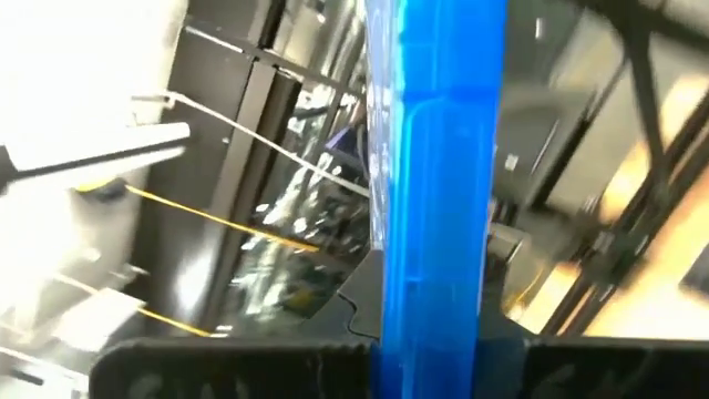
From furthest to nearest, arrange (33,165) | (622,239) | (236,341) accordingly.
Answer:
(33,165), (622,239), (236,341)

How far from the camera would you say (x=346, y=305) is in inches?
3.37

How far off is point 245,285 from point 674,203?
3.967m

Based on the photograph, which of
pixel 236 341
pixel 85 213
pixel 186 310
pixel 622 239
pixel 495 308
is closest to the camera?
pixel 236 341

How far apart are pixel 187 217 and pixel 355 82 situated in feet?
7.576

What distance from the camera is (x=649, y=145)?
60.5cm

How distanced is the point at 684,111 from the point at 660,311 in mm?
386

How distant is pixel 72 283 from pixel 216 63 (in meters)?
2.523

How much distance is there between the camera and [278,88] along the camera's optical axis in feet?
11.984

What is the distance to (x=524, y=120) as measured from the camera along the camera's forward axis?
1.158 m

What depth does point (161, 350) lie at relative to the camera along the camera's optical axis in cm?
3.6

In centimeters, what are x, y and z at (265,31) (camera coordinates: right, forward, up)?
(-92.9, 358.5, 172.6)

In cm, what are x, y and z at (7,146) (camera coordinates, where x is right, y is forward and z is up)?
(-119.9, 121.6, 19.4)

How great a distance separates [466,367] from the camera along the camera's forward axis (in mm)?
64

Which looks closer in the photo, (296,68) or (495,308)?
(495,308)

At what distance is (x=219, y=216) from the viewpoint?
12.711ft

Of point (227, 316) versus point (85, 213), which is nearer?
point (85, 213)

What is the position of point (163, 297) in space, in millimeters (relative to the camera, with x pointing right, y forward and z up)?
(-2209, 4049, -1069)

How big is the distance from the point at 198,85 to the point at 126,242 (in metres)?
1.888

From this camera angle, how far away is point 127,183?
3770 millimetres

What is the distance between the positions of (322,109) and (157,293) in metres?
2.778

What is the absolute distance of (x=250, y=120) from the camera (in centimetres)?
368.1

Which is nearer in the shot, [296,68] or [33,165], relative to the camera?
[33,165]
